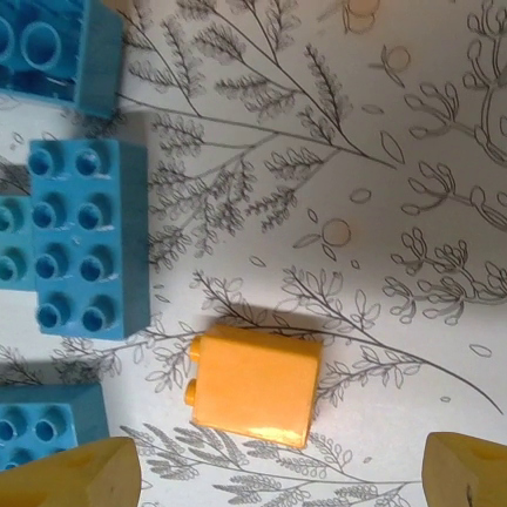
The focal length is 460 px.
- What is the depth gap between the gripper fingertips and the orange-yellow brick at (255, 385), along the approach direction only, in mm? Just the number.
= 48
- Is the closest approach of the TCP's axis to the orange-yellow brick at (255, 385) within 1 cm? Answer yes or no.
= no
